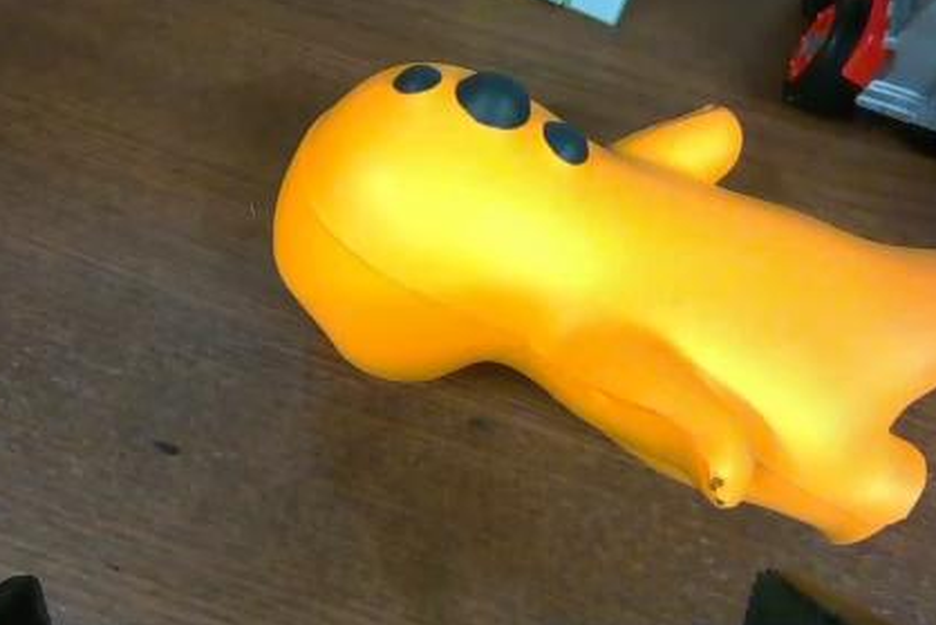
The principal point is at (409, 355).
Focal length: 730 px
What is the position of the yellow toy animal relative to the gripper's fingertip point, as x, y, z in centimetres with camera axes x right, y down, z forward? 5.9, -3.8, 3.3
